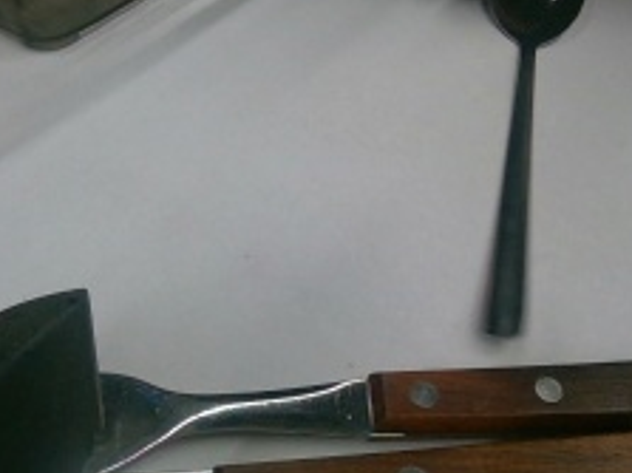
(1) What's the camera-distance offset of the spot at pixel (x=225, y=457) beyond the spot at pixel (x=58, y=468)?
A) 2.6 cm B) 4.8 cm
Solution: B
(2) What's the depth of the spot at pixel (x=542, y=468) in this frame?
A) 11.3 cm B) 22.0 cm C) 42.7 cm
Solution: A
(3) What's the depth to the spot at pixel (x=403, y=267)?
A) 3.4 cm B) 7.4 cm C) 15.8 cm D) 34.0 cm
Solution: C
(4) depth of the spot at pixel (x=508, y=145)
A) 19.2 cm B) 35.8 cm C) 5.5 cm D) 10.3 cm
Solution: A
